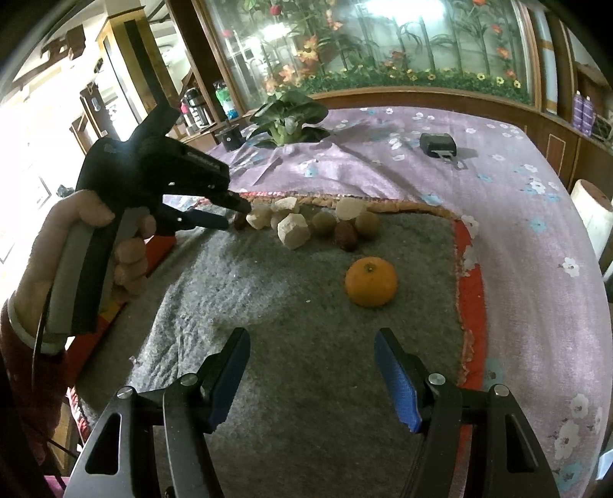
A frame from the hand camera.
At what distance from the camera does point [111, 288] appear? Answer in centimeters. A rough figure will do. 11 cm.
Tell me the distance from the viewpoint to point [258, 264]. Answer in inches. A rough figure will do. Maybe 8 in.
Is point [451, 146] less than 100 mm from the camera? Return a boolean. False
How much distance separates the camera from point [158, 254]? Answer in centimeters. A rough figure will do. Its depth is about 26 cm.
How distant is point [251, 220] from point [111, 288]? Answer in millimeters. About 154 mm apart.
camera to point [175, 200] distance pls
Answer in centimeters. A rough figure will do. It's about 43 cm away.
